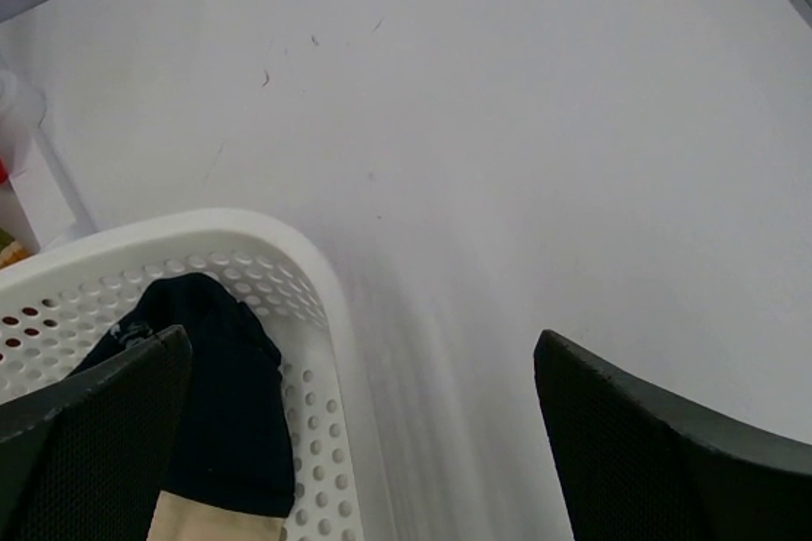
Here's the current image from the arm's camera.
L/R offset from the fingertips to the basket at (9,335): 6.9 inches left
axial distance tip to the basket: 2.9 inches
